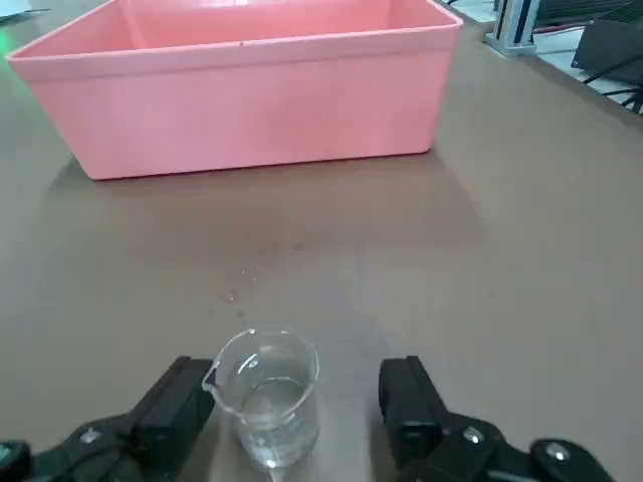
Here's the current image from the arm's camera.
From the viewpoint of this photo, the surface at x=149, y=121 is 29.6 centimetres away.
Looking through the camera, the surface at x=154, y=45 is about 46.6 centimetres away.
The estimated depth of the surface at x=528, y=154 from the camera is 33.2 centimetres.
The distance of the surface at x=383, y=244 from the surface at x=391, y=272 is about 2.6 centimetres.
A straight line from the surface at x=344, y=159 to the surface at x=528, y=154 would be 15.9 centimetres long.
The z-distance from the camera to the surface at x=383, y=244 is 25.5 centimetres.
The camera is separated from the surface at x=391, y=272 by 23.6 centimetres.
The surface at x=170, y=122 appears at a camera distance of 29.7 centimetres.
